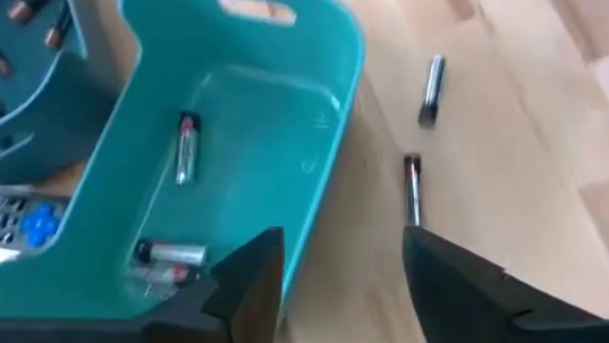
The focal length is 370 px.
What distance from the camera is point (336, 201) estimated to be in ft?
0.768

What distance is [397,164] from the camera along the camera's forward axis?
0.761ft

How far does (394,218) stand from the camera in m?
0.224

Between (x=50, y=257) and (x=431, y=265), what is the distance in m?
0.209

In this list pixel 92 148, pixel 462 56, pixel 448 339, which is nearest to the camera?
pixel 448 339

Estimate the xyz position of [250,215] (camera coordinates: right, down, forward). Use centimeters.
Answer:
(-3.5, 2.9, 24.2)

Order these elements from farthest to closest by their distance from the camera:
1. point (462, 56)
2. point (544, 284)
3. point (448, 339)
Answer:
point (462, 56) > point (544, 284) > point (448, 339)

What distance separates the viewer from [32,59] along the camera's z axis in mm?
316

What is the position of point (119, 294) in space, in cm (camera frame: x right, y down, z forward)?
(-12.1, 8.1, 24.2)

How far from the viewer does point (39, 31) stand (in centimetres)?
32.3

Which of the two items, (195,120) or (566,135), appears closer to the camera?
(566,135)

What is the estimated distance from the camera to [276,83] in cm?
26.2

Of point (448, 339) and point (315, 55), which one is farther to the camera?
point (315, 55)

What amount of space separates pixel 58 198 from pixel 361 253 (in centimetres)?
21.1

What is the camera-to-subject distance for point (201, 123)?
267 millimetres

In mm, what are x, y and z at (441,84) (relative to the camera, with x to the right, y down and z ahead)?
(90, -57, 239)

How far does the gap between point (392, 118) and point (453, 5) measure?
92mm

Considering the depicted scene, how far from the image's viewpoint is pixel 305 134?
248 mm

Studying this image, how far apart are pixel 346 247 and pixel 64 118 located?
18.6 cm

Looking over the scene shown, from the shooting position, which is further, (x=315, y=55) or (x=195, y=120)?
(x=195, y=120)

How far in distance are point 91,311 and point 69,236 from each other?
0.051 m

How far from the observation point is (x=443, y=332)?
8.0 cm

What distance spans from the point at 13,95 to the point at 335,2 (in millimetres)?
288
